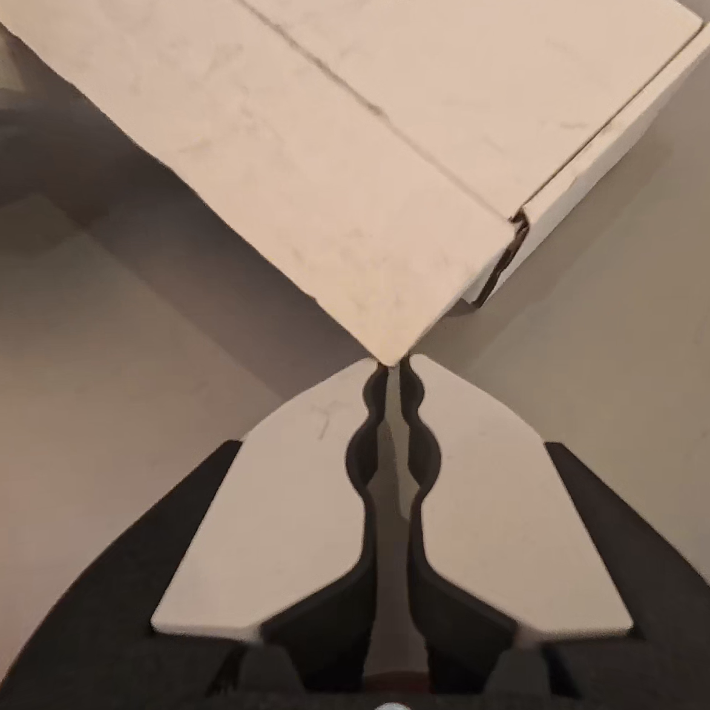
Q1. distance from camera to the point at (x=125, y=445)? Roughly is fine.
A1. 6 inches

Q2. distance from the point at (x=677, y=289) to the point at (x=105, y=267)? Roughly is fine.
A2. 8 inches

Q3. More than 3 inches between the camera and the point at (x=598, y=175)?
A3. yep

Q4. does the point at (x=18, y=188) exceed 4 inches in distance from the camera
A4. yep

Q5. What's the distance from my viewpoint to the point at (x=673, y=189)? Roughly is fine.
A5. 8 inches

Q6. The point at (x=677, y=289) is how far from the camera? Roughly is fine.
A6. 7 inches

Q7. depth from camera for the point at (x=105, y=267)
Roughly is fine.
A7. 7 inches

